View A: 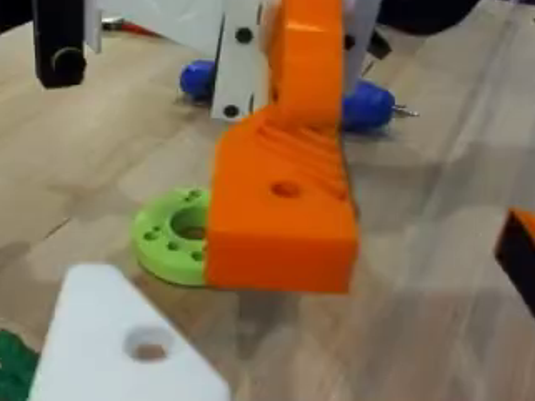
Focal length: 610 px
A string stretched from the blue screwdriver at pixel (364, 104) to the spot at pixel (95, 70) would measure 30.1 cm.
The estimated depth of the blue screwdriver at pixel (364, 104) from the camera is 55.0 cm.
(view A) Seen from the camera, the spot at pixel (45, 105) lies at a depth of 58.5 cm.
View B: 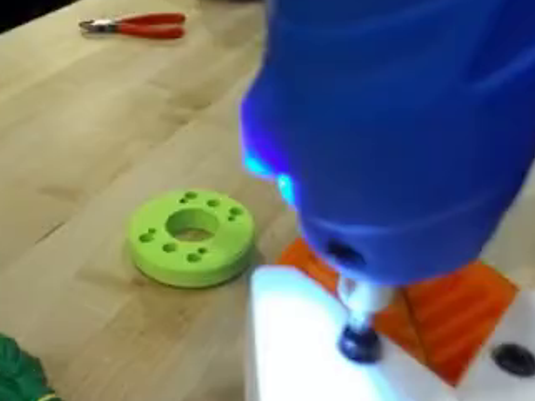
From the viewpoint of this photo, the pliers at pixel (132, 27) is 74.5 cm away.
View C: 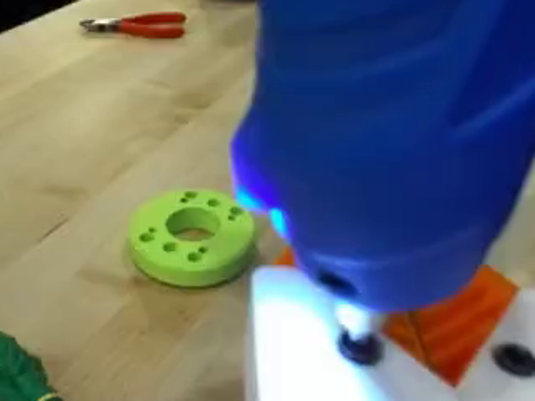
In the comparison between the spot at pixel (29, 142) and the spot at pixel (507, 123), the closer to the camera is the spot at pixel (507, 123).
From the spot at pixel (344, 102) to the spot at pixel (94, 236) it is 38.0 cm.
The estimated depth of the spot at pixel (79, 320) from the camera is 37.0 cm.
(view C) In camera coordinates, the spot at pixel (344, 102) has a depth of 8.2 cm.
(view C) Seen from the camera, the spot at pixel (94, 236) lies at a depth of 43.4 cm.
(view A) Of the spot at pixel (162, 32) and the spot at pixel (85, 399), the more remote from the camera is the spot at pixel (162, 32).
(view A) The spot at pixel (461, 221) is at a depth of 47.9 cm.
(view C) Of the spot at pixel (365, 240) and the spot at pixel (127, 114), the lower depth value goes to the spot at pixel (365, 240).
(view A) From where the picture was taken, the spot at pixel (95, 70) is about 65.8 cm away.
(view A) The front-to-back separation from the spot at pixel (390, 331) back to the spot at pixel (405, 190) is 12.5 cm.
